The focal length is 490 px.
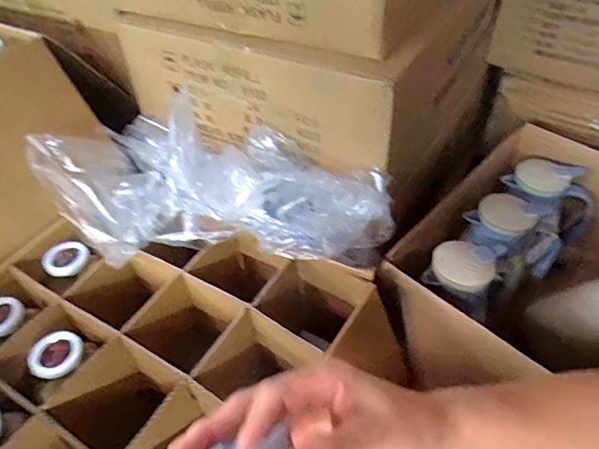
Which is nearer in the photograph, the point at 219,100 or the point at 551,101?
the point at 219,100

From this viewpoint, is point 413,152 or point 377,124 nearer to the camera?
point 377,124

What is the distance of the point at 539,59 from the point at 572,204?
0.30 metres

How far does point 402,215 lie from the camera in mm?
1413

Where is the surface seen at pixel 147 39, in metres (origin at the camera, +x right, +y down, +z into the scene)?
(-0.222, -0.270, 0.720)

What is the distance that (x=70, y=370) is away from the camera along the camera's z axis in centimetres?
57.7

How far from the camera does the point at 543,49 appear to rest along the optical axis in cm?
95.6

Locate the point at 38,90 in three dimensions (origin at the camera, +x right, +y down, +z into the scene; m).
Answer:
(-0.384, -0.196, 0.723)

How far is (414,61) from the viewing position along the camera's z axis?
42.53 inches

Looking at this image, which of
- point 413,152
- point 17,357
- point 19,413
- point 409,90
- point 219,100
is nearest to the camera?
point 19,413

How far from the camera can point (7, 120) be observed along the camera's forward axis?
0.71 metres

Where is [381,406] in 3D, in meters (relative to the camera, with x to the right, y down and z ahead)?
(0.045, 0.098, 0.266)

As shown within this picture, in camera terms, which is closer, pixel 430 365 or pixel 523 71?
pixel 430 365

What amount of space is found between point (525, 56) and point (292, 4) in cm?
60.1

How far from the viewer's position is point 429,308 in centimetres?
65.3

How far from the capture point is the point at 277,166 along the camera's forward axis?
2.303 ft

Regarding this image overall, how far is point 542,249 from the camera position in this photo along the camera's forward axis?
2.699ft

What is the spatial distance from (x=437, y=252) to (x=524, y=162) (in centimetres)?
32.1

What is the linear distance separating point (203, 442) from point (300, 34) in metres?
0.51

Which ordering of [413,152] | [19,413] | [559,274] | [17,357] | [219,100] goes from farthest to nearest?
1. [413,152]
2. [559,274]
3. [219,100]
4. [17,357]
5. [19,413]

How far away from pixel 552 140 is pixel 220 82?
617mm

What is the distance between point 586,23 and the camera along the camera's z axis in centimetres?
88.1

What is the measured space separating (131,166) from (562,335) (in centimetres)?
76.4
